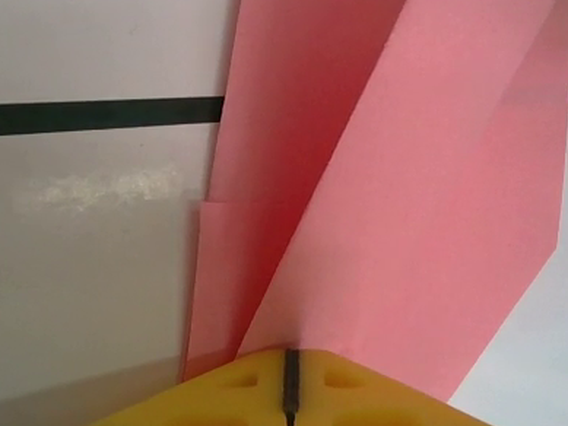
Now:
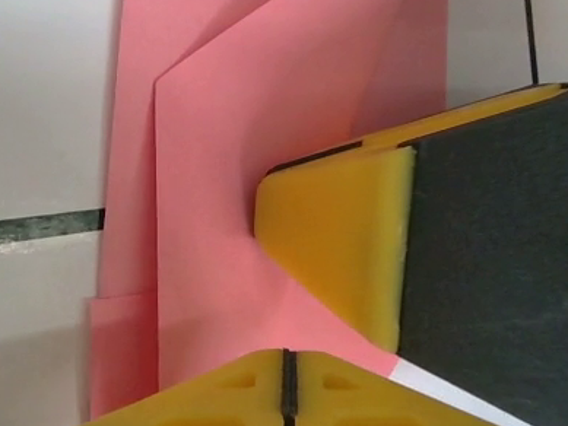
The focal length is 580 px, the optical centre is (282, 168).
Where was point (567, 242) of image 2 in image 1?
out of view
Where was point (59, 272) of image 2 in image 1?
[169, 168]
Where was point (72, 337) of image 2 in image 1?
[182, 245]
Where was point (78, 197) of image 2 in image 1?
[187, 86]
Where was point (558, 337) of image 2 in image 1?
out of view
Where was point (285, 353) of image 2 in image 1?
on the gripper
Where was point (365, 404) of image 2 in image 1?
on the gripper
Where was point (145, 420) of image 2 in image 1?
on the gripper
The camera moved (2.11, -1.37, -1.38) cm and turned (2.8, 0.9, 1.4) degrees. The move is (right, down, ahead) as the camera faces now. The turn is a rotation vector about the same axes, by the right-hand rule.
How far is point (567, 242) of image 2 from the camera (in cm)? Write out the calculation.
Same point in image 1: out of view, so can't triangulate
Depth by eye ≈ 8.7 cm
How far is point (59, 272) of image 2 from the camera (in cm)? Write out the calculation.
Same point in image 1: (169, 168)
Lens distortion: small
Corrected for the turn = (169, 168) rotated by (-2.8, -0.9, -1.4) degrees = (160, 199)
Shift in x = 160 - 59 = 101 px
Pixels from centre = 160 - 282 = -122 px
Depth = (focal length · move right - pixels from centre · move ahead) / shift = (580 · 2.11 - (-122) · (-1.38)) / 101 = (1223.8 - 168.36) / 101 = 1055.44 / 101 = 10.4 cm
